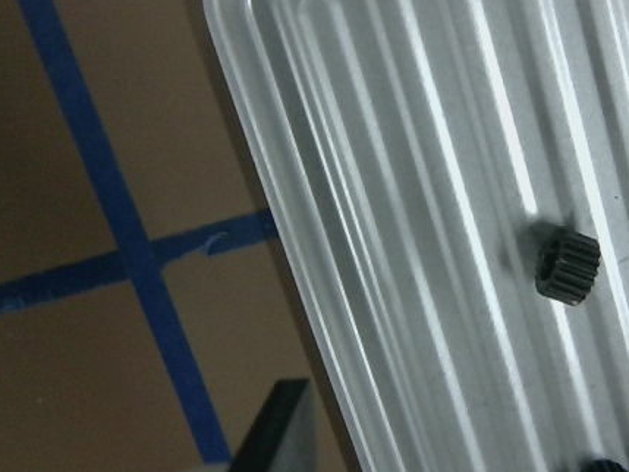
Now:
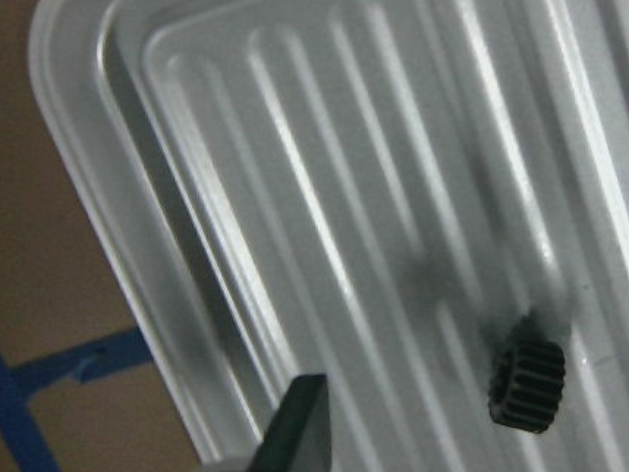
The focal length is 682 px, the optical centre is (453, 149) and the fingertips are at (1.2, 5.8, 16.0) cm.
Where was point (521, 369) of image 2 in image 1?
[566, 252]
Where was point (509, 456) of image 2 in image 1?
[546, 333]
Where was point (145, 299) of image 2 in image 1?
[275, 190]
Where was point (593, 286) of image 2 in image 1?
[622, 197]
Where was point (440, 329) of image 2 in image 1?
[499, 224]
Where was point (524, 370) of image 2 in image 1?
[568, 252]
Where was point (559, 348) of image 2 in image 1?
[596, 240]
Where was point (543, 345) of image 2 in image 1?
[584, 236]
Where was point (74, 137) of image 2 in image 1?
[229, 50]
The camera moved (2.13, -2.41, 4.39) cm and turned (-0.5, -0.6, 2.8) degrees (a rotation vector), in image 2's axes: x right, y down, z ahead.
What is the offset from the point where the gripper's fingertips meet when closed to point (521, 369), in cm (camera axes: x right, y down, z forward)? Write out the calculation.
In image 1: (566, 252)
Lens distortion: small
Corrected for the turn = (566, 252) rotated by (0.5, 0.6, -2.8) degrees = (578, 240)
Parallax in y = 240 − 369 = -129 px
Pixels from centre = 240 − 149 = 91 px
Depth = (focal length × move down − pixels from centre × move ahead) / parallax = (682 × (-2.41) − 91 × 4.39) / (-129) = (-1643.62 − 399.49) / (-129) = -2043.11 / (-129) = 15.8 cm
Right of the camera = (x − centre x) × depth / focal length = (521 − 453) × 15.8 / 682 = 1.6 cm
Down from the camera = (y − centre y) × depth / focal length = (369 − 149) × 15.8 / 682 = 5.1 cm
From the fingertips = (right, down, depth) − fingertips = (1.6, 5.1, 15.8) − (1.2, 5.8, 16.0) = (0.4, -0.7, -0.2) cm
Is that point where the fingertips would close? yes
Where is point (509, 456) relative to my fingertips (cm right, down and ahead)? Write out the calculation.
In image 1: (546, 333)
Lens distortion: small
Corrected for the turn = (546, 333) rotated by (0.5, 0.6, -2.8) degrees = (562, 322)
Parallax in y = 322 − 456 = -134 px
Pixels from centre = 322 − 149 = 173 px
Depth = (focal length × move down − pixels from centre × move ahead) / parallax = (682 × (-2.41) − 173 × 4.39) / (-134) = (-1643.62 − 759.47) / (-134) = -2403.09 / (-134) = 17.9 cm
Right of the camera = (x − centre x) × depth / focal length = (509 − 453) × 17.9 / 682 = 1.5 cm
Down from the camera = (y − centre y) × depth / focal length = (456 − 149) × 17.9 / 682 = 8.1 cm
From the fingertips = (right, down, depth) − fingertips = (1.5, 8.1, 17.9) − (1.2, 5.8, 16.0) = (0.3, 2.3, 1.9) cm
Is that point where the fingertips would close? no
